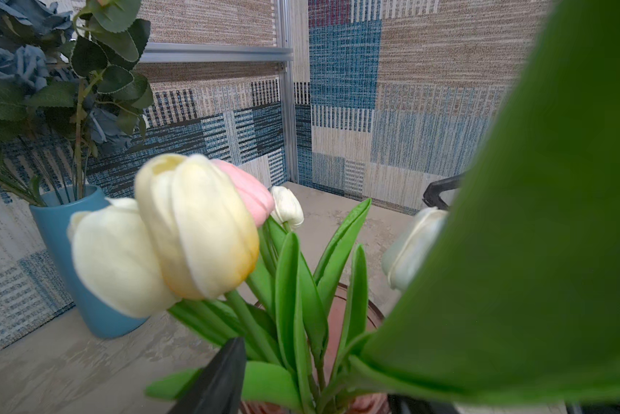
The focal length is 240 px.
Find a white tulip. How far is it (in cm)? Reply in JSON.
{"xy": [288, 212], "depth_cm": 21.2}
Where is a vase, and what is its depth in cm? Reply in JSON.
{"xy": [106, 323], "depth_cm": 37.0}
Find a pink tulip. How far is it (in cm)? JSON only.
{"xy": [259, 202], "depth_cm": 12.6}
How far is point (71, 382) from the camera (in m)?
0.337
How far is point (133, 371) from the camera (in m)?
0.347
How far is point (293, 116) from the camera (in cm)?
83.8
